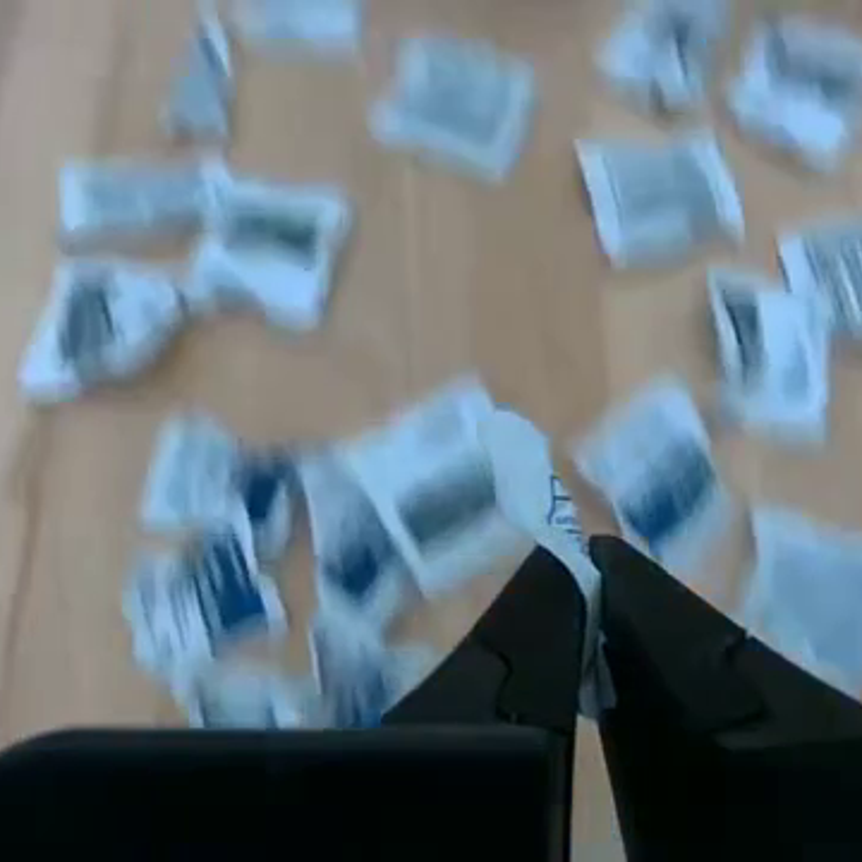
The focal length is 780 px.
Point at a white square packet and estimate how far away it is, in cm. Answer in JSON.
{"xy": [664, 192], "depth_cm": 28.0}
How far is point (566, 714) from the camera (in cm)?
6.1
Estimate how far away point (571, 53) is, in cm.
30.6
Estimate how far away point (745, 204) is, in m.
0.28
